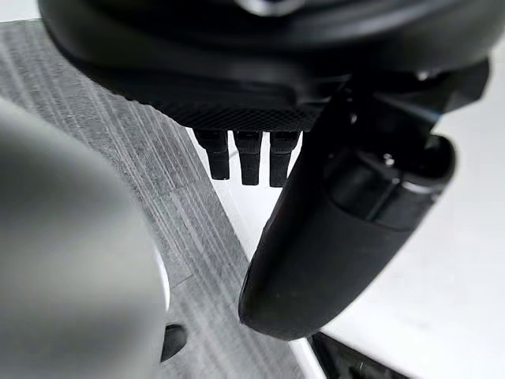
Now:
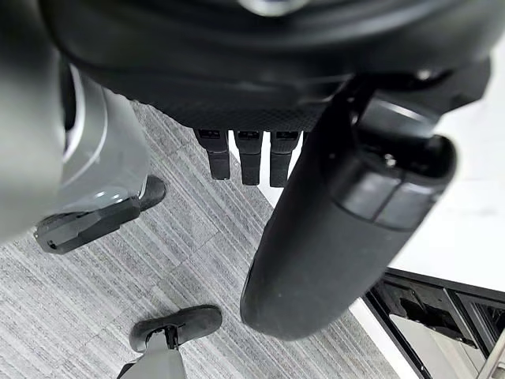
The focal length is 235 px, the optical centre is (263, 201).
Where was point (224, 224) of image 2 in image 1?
[199, 269]
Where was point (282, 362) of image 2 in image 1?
out of view
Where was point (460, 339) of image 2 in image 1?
out of view
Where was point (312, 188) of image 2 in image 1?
on the gripper
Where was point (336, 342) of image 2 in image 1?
out of view
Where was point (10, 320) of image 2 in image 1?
out of view
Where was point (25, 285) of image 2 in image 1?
out of view
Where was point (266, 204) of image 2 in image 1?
[242, 255]
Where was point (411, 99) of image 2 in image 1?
on the gripper
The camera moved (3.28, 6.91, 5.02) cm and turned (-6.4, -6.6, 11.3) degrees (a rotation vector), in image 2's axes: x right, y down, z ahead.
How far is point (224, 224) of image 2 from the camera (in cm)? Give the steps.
Same point in image 1: (199, 269)
Lens distortion: small
With the camera's turn undone = (199, 269) rotated by (6.4, 6.6, -11.3) degrees = (240, 248)
Shift in y = 248 − 224 = 24 px
Pixels from centre = 248 − 201 = 47 px
Depth = (focal length × move down − pixels from centre × move ahead) ÷ shift = (235 × 6.91 − 47 × 5.02) ÷ 24 = (1623.85 − 235.94) ÷ 24 = 1387.91 ÷ 24 = 57.8 cm
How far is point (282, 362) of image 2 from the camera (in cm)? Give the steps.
Same point in image 1: out of view, so can't triangulate
Depth by eye ≈ 61.5 cm
